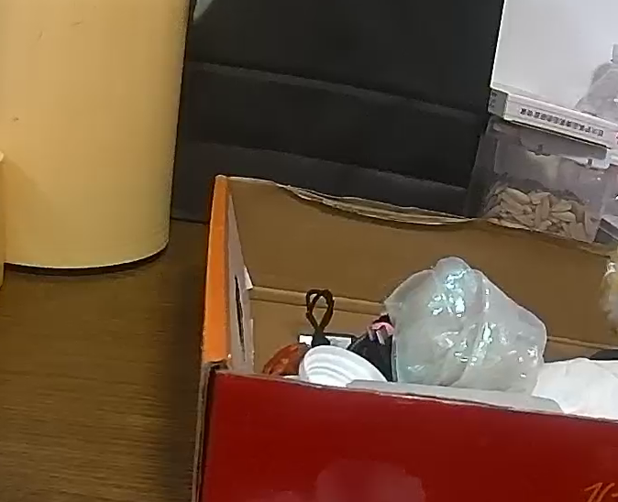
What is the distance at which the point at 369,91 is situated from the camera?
0.524 m

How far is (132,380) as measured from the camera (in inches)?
11.38

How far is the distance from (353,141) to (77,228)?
234 mm

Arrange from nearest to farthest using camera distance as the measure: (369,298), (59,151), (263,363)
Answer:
(263,363), (59,151), (369,298)

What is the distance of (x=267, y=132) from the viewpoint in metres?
0.530

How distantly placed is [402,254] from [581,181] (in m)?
0.222

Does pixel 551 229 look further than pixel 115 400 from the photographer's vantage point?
Yes

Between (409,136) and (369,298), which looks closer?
(369,298)

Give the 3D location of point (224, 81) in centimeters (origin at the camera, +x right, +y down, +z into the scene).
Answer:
(-6.2, -13.3, 51.9)

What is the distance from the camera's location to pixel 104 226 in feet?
1.307

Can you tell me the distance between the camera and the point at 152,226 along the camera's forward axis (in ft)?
1.414

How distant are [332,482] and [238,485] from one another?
1.01 inches

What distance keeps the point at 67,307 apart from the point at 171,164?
0.134 metres

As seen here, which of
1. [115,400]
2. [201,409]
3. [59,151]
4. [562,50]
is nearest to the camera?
[201,409]

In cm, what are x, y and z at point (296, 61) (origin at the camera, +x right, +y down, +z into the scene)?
(-0.7, -14.8, 52.0)

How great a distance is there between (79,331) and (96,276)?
0.074 meters

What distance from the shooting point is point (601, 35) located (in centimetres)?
62.1

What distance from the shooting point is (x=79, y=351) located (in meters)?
0.308

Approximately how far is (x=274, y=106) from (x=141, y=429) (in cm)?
32.8

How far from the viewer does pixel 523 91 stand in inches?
25.11

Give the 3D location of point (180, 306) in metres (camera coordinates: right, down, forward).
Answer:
(-0.071, 0.030, 0.373)

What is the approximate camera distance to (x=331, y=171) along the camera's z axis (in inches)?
21.19

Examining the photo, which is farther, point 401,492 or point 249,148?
point 249,148
